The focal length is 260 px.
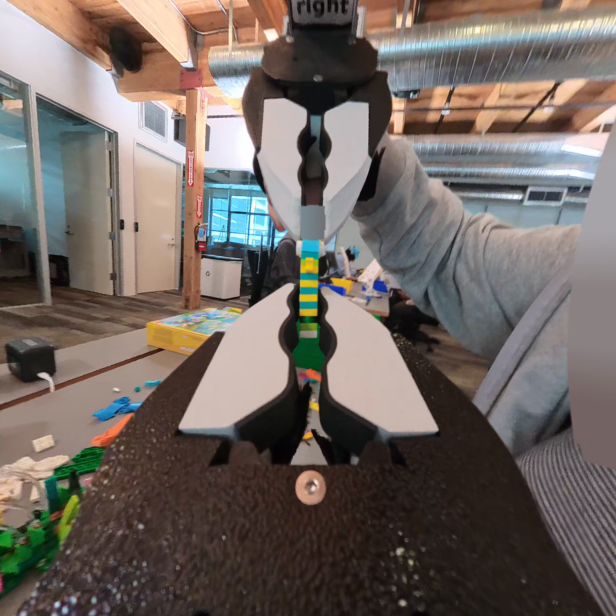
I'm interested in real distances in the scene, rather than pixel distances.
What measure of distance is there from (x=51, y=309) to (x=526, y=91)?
6619 millimetres

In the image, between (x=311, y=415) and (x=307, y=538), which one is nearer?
(x=307, y=538)

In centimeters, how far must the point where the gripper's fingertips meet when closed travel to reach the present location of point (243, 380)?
7.7

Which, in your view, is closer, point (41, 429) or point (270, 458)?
point (270, 458)

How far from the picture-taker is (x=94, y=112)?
3369 mm

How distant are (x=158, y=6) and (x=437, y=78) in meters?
2.868

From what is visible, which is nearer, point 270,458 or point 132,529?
point 132,529

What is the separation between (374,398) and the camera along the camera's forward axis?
7.1 cm

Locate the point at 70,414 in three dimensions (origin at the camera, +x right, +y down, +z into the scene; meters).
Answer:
(-0.360, 0.161, 0.392)

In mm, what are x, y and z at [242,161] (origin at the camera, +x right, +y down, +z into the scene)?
(-1202, -2683, 4734)

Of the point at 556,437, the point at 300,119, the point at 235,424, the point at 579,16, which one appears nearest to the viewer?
the point at 235,424

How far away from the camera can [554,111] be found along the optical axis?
374.5 cm

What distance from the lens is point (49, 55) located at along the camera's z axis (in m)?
2.883

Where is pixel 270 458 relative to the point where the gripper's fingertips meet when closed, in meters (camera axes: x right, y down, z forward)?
(-0.038, 0.163, 0.118)

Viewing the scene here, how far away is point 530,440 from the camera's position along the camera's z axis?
244 mm

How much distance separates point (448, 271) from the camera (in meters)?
0.309

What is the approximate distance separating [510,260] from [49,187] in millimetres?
5654

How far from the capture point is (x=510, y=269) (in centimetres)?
28.3

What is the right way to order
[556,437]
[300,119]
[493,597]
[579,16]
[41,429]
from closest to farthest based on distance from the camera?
[493,597] < [300,119] < [556,437] < [41,429] < [579,16]

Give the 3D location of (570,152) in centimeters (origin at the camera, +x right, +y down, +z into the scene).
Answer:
(372.6, -220.1, 366.7)

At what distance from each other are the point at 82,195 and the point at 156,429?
544.9 centimetres

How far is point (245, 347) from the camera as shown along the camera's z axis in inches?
3.44

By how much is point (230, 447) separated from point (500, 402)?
29.5cm

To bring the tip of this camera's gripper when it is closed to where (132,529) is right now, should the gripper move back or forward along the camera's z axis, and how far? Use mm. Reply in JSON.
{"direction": "back", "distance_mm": 100}

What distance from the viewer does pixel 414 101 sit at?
3.878 metres

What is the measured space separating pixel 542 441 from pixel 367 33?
299.3cm

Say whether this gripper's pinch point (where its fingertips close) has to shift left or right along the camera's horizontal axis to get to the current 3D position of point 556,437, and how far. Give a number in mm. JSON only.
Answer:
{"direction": "right", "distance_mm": 220}
